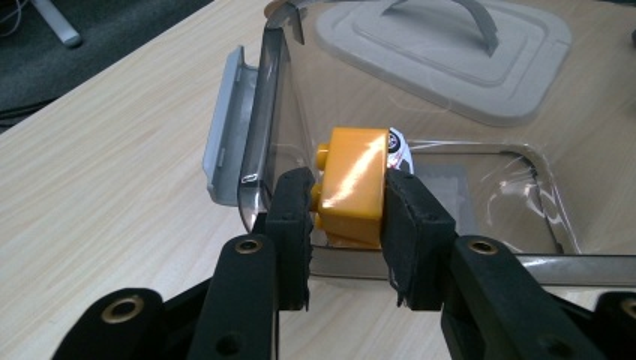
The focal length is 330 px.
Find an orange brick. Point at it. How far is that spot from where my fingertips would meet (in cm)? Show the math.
Where the fingertips would meet: pixel (345, 201), depth ≈ 11.4 cm
Orange brick: pixel (350, 183), depth ≈ 10.2 cm
Ahead = object depth - fingertip depth = 10.2 - 11.4 = -1.2 cm
Right of the fingertips ≈ 0.1 cm
Down from the fingertips ≈ -0.6 cm
Total distance = √(ahead² + right² + down²) = √((-1.2)² + 0.1² + (-0.6)²) = 1.3 cm
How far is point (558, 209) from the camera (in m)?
0.254
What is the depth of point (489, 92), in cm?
31.0
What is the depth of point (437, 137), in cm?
29.1
